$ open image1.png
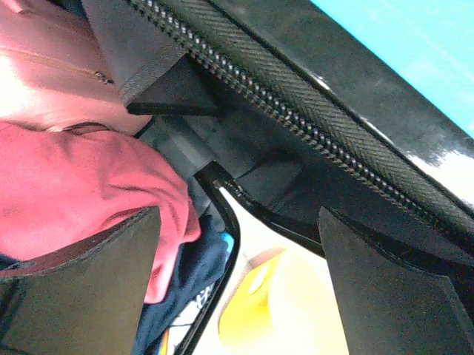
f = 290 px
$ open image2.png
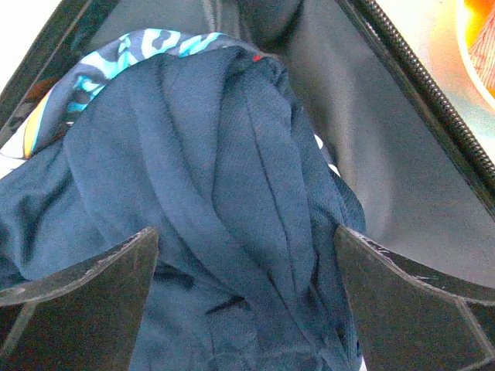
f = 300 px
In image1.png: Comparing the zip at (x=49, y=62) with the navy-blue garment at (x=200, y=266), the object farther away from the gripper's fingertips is the zip.
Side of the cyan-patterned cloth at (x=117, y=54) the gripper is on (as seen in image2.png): right
